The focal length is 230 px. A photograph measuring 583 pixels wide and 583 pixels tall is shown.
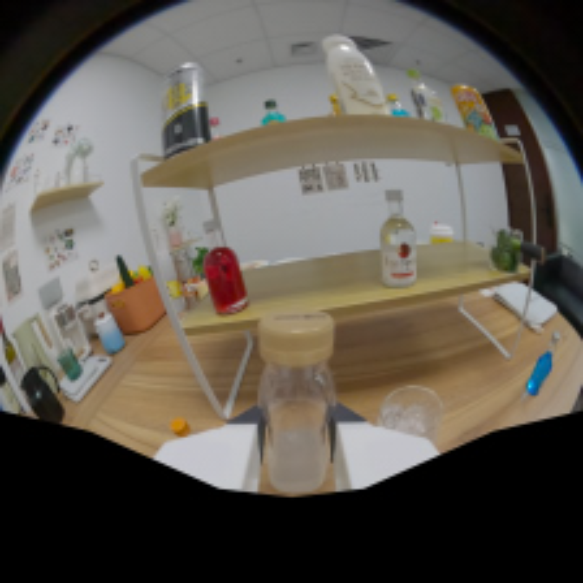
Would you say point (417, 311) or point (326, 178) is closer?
point (417, 311)

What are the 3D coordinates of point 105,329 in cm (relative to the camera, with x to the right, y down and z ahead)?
(-53.0, 10.3, 47.6)

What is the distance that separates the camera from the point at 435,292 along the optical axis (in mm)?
194

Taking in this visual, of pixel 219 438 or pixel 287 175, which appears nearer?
pixel 219 438

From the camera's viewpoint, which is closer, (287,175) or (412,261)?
(412,261)

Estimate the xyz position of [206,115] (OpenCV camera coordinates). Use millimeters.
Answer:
(-89, -187, 170)

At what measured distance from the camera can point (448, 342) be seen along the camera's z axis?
0.33 metres

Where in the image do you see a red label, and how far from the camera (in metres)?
[399,243], 0.196 metres

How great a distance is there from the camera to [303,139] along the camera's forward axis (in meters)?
0.18

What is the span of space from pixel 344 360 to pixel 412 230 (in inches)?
9.72

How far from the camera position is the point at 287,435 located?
95mm

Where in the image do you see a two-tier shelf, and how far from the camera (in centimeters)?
(326, 279), 27.7 centimeters

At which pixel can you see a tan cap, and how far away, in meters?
[298, 342], 0.087 meters

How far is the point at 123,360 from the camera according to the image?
1.523 ft

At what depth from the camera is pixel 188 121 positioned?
0.511 ft

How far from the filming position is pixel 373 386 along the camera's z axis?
0.30 m

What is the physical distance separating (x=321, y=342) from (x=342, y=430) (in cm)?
4.3

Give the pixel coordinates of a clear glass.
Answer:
(412, 412)

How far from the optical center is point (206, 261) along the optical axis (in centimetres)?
21.9

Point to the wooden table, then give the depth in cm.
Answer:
(430, 357), 31.4 cm

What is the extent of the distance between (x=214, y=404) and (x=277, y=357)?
236 mm

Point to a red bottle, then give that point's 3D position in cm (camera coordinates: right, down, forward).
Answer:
(225, 279), at (-6.6, -1.3, 22.0)

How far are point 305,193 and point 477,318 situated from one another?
1.76 meters
